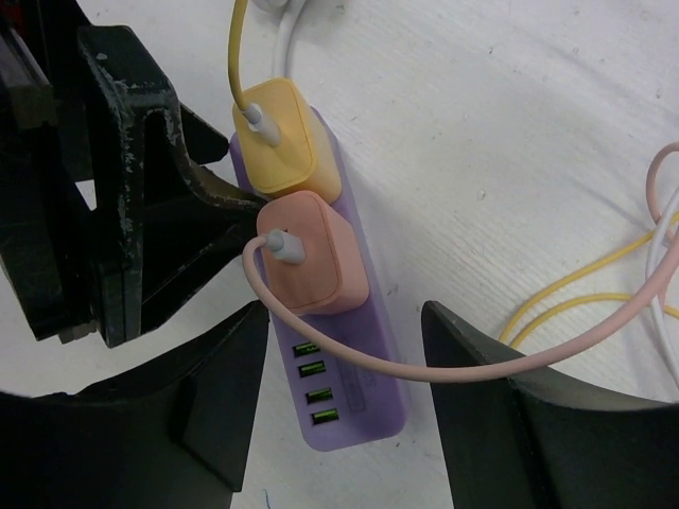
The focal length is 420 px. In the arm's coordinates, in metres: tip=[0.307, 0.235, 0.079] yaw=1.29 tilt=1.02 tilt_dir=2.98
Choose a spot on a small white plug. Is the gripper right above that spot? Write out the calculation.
Small white plug: pixel (286, 246)
Going straight down, the gripper lands at: (345, 311)
Offset right in the image: about -0.014 m
Offset up in the image: about 0.019 m
Image right, in the arm's axes = (cos(yaw), sin(yaw)) = (cos(1.29), sin(1.29)) = (0.277, 0.961)
Image up, in the arm's axes = (-sin(yaw), cos(yaw)) = (-0.961, 0.277)
Move = offset right * image right + offset up * image up = -0.014 * (0.277, 0.961) + 0.019 * (-0.961, 0.277) = (-0.022, -0.008) m
Goal = tip + move = (0.307, 0.235) + (-0.022, -0.008) = (0.285, 0.227) m
Distance to move = sqrt((-0.022)^2 + (-0.008)^2) = 0.023 m
Lined up (within 0.02 m)? 0.023 >= 0.02, so no
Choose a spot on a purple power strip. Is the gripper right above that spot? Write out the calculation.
Purple power strip: pixel (368, 400)
Going straight down, the gripper lands at: (345, 311)
Offset right in the image: about 0.003 m
Offset up in the image: about -0.038 m
Image right, in the arm's axes = (cos(yaw), sin(yaw)) = (cos(1.29), sin(1.29)) = (0.277, 0.961)
Image up, in the arm's axes = (-sin(yaw), cos(yaw)) = (-0.961, 0.277)
Move = offset right * image right + offset up * image up = 0.003 * (0.277, 0.961) + (-0.038) * (-0.961, 0.277) = (0.037, -0.008) m
Goal = tip + move = (0.307, 0.235) + (0.037, -0.008) = (0.344, 0.227) m
Distance to move = sqrt(0.037^2 + (-0.008)^2) = 0.038 m
Lined up (within 0.02 m)? 0.038 >= 0.02, so no
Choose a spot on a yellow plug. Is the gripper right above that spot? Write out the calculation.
Yellow plug: pixel (300, 163)
Going straight down, the gripper lands at: (345, 311)
Offset right in the image: about -0.014 m
Offset up in the image: about 0.051 m
Image right, in the arm's axes = (cos(yaw), sin(yaw)) = (cos(1.29), sin(1.29)) = (0.277, 0.961)
Image up, in the arm's axes = (-sin(yaw), cos(yaw)) = (-0.961, 0.277)
Move = offset right * image right + offset up * image up = -0.014 * (0.277, 0.961) + 0.051 * (-0.961, 0.277) = (-0.053, 0.001) m
Goal = tip + move = (0.307, 0.235) + (-0.053, 0.001) = (0.254, 0.236) m
Distance to move = sqrt((-0.053)^2 + 0.001^2) = 0.053 m
Lined up (within 0.02 m)? 0.053 >= 0.02, so no
